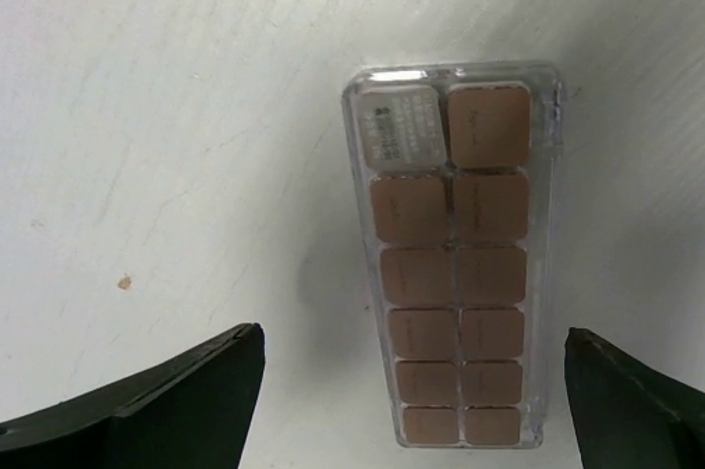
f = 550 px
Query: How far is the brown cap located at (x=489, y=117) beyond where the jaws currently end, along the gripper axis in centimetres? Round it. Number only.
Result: 2
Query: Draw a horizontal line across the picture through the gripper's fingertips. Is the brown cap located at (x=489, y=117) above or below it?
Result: above
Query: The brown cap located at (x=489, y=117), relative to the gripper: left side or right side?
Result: right
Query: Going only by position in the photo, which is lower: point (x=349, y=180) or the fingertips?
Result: the fingertips
